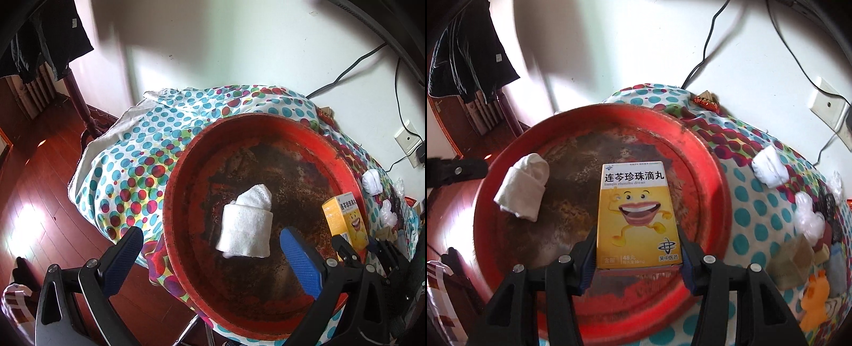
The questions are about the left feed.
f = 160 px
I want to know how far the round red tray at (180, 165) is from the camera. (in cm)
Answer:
18.2 centimetres
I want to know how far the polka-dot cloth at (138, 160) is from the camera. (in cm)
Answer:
33.5 centimetres
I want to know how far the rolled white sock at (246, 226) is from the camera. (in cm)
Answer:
15.0 centimetres
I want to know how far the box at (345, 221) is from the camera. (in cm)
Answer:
17.5 centimetres
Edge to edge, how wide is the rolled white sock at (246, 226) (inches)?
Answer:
2.1 inches
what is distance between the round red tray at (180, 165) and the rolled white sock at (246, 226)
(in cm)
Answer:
9.6 centimetres
